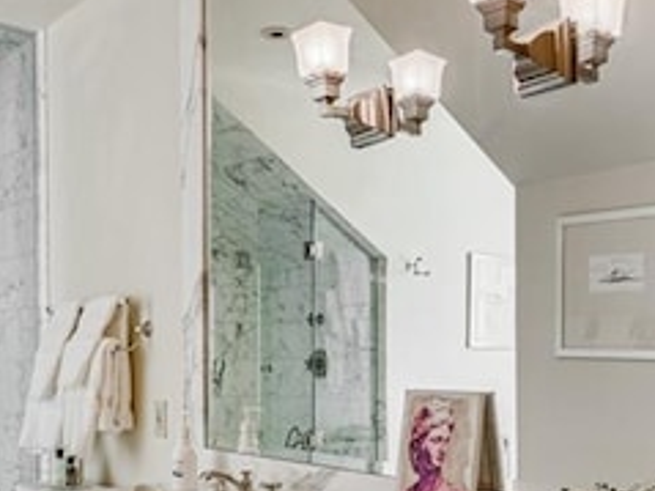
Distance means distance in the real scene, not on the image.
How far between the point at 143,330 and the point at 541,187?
54.7 inches

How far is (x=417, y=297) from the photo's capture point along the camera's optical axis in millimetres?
1852

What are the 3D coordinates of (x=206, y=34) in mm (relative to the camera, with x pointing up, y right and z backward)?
(571, -341, -2403)

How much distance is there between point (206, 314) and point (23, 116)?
1594 millimetres

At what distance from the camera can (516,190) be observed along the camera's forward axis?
1.67 m

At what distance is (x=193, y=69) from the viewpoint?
2430 mm

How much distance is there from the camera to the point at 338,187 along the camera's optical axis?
2.06 metres

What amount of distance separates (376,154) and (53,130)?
1.72 m

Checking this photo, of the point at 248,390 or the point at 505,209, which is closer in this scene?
the point at 505,209

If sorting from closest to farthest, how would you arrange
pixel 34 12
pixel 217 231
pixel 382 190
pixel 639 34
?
pixel 639 34 → pixel 382 190 → pixel 217 231 → pixel 34 12

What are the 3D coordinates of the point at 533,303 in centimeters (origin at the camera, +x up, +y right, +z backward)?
(-11, 38, -162)

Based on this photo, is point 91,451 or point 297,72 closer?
point 297,72

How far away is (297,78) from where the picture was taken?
217 cm

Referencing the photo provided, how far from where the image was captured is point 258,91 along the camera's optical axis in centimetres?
226

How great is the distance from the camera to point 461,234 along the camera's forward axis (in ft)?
5.82

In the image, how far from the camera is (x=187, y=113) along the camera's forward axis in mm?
2442

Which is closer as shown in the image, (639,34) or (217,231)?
(639,34)

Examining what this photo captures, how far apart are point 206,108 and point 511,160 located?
100 cm

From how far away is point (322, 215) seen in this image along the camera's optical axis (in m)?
2.12

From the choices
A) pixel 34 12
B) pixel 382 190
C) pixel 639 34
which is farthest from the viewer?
pixel 34 12

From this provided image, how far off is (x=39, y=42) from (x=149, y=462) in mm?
1738

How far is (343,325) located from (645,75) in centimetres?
85

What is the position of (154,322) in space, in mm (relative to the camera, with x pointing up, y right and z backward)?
(-236, -529, -2535)
